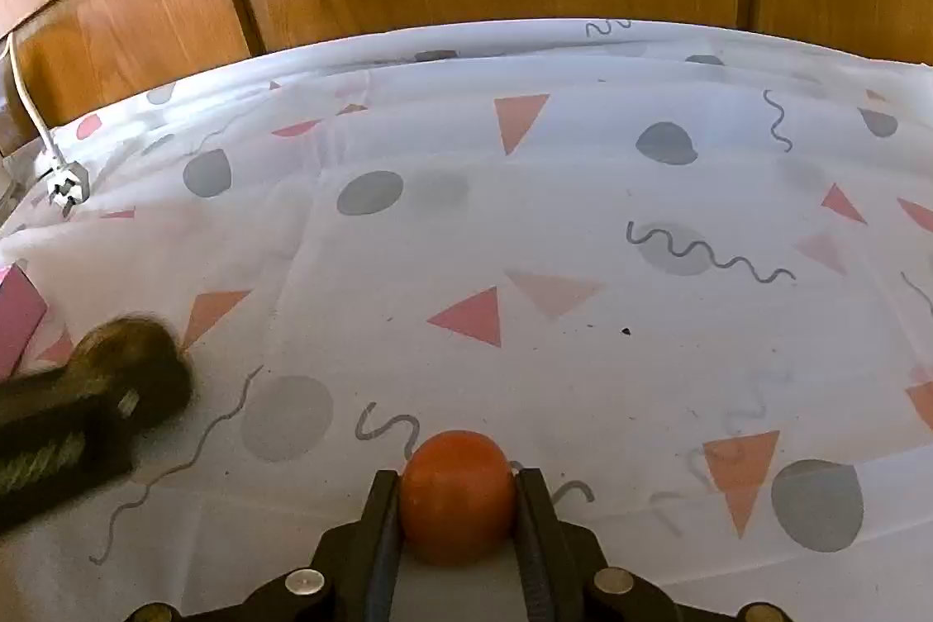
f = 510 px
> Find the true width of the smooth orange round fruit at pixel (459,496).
1.0 inches.
